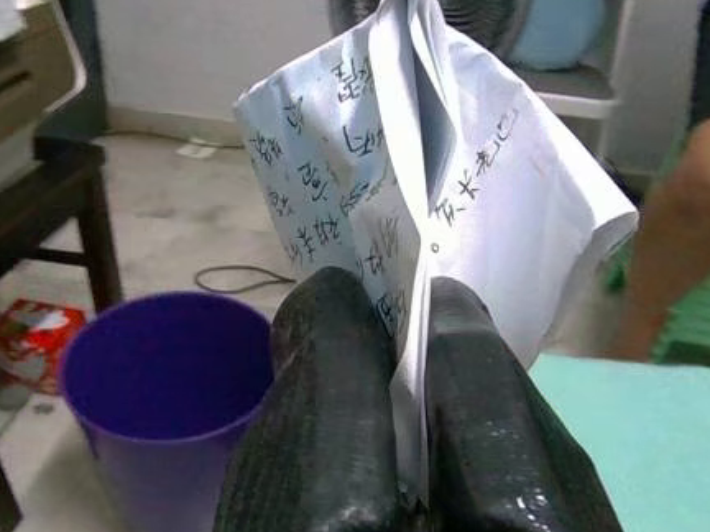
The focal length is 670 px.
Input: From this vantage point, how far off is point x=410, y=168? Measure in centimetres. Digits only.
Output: 8.6
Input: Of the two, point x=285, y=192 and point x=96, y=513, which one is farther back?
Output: point x=96, y=513
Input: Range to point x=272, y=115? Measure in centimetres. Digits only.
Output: 11.0
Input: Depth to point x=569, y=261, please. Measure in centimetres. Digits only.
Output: 9.1
